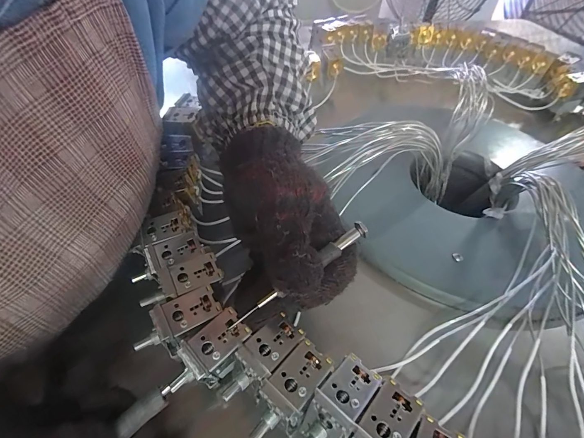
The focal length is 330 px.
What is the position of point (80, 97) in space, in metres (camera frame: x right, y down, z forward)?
(-0.111, -0.064, 0.170)

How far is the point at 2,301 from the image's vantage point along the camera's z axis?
15.6cm

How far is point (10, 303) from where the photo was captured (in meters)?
0.16

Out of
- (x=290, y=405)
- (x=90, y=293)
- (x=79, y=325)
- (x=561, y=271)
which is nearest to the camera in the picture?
(x=290, y=405)

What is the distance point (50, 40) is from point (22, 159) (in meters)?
0.06

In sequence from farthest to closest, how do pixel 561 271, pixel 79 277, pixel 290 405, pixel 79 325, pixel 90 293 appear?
pixel 561 271, pixel 79 325, pixel 90 293, pixel 79 277, pixel 290 405

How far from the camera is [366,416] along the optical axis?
0.17 meters

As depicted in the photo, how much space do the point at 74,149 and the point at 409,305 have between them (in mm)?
266

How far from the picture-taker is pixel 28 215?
0.17m

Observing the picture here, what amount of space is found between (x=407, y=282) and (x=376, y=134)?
0.14 meters

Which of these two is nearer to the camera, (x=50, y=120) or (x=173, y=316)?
(x=50, y=120)

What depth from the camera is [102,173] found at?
19.4 centimetres

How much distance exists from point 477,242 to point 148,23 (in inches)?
12.71

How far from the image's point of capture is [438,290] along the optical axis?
28.1 centimetres

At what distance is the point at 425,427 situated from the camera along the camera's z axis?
6.48 inches

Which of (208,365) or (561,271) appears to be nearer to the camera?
(208,365)

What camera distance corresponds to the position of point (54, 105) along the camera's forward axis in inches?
6.38

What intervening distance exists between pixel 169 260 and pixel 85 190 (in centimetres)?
6.8

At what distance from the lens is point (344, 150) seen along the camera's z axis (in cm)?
33.6

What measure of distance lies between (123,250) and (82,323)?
2.72 inches

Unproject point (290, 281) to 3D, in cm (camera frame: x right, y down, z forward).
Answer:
(-0.1, 3.4, 17.6)

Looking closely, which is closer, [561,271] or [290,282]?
[290,282]

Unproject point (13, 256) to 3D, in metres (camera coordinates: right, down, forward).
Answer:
(-0.138, 0.019, 0.158)
